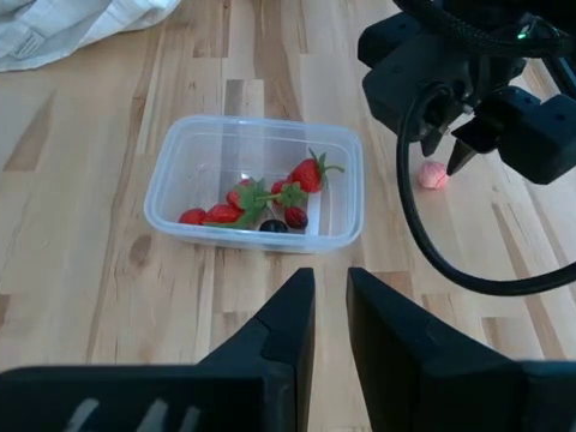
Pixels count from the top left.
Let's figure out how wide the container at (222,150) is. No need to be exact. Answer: ~173 mm
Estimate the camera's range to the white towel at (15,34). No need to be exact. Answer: ~431 mm
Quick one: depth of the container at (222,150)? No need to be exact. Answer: ~388 mm
